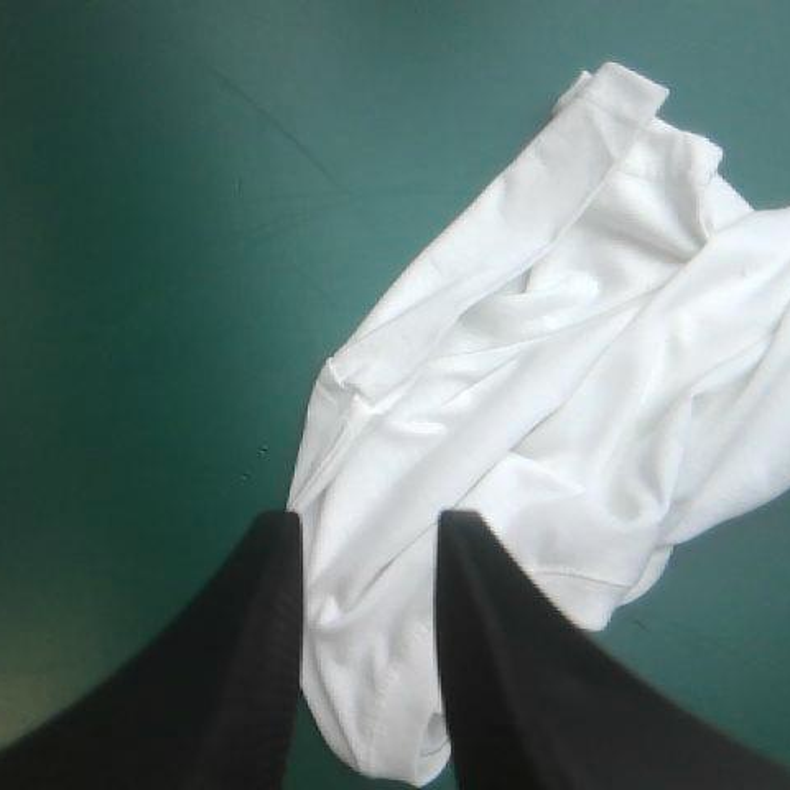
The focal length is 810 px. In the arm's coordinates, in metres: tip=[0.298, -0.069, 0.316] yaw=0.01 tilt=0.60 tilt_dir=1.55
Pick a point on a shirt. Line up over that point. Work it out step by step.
Shirt: at (575, 379)
Going straight down, the gripper lands at: (364, 559)
Offset right in the picture ≈ 0.095 m
Offset up in the picture ≈ 0.075 m
Picture right, in the arm's axes = (cos(yaw), sin(yaw)) = (cos(0.01), sin(0.01)) = (1.000, 0.010)
Picture up, in the arm's axes = (-sin(yaw), cos(yaw)) = (-0.010, 1.000)
Move = offset right × picture right + offset up × picture up = 0.095 × (1.000, 0.010) + 0.075 × (-0.010, 1.000) = (0.094, 0.076) m
New position = tip + move = (0.298, -0.069) + (0.094, 0.076) = (0.392, 0.007) m
Distance to move = √(0.094² + 0.076²) = 0.121 m
Already lined up (within 0.02 m)? 0.121 ≥ 0.02, so no
